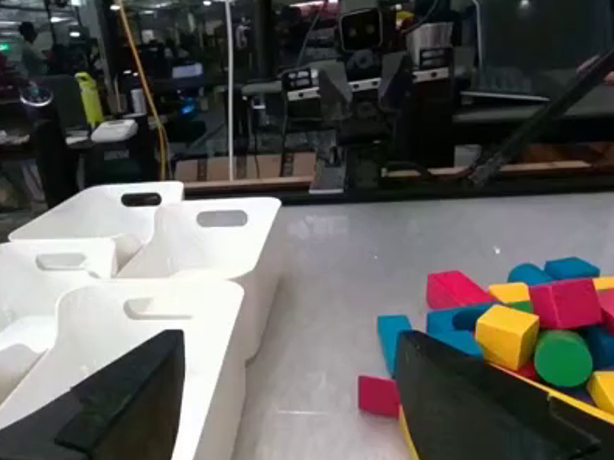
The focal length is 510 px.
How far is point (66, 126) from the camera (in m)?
2.313
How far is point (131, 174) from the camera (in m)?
2.449
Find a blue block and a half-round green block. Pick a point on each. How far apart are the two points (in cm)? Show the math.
Blue block: at (389, 320), depth: about 40.7 cm
Half-round green block: at (561, 359), depth: about 30.9 cm
Gap across the image: about 7.9 cm
Depth gap = 40.7 - 30.9 = 9.8 cm
Total distance = sqrt(gap across the image^2 + depth gap^2) = sqrt(7.9^2 + 9.8^2) = 12.6 cm
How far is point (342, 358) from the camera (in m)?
0.398
